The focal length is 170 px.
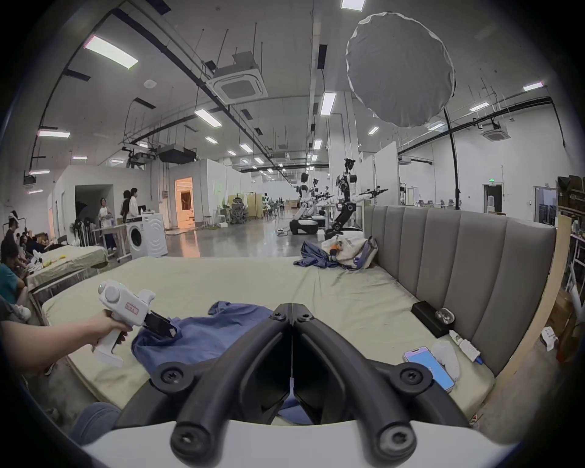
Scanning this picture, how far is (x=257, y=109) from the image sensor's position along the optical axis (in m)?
5.904

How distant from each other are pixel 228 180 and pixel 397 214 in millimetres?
7748

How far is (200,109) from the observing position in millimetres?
3257

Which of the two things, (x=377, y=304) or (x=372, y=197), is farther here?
(x=372, y=197)

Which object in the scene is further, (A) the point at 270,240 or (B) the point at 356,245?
(A) the point at 270,240

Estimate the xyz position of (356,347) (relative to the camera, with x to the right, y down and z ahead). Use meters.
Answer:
(0.172, 0.304, 0.382)

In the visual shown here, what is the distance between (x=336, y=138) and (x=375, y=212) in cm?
597.4

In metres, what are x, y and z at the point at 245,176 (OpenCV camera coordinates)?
(-2.153, -2.648, 7.446)

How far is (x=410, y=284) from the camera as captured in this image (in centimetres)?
60.0

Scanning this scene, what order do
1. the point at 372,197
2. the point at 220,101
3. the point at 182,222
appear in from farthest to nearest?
the point at 182,222, the point at 220,101, the point at 372,197

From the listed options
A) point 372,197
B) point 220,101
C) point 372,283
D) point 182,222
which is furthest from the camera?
point 182,222

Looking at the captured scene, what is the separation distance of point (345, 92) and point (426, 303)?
7.568m

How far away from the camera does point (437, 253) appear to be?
1.466ft

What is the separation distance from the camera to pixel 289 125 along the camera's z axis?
22.177ft

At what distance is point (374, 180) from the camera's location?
10.335 ft

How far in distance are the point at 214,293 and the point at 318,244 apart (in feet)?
9.341

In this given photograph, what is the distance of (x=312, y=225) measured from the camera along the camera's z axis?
168.50 inches

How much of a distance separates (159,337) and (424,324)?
2.513 feet

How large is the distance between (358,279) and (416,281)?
0.929ft

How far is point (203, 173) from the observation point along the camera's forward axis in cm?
645.4

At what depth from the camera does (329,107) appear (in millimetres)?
3848

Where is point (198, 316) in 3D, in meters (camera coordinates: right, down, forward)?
(-0.338, 0.295, 0.519)
